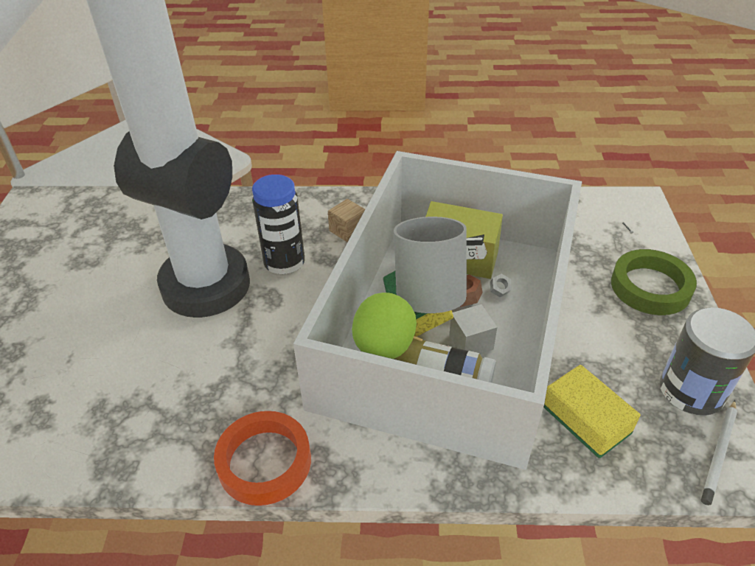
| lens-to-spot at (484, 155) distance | 2459 mm |
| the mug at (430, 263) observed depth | 730 mm |
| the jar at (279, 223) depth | 875 mm |
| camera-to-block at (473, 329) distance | 805 mm |
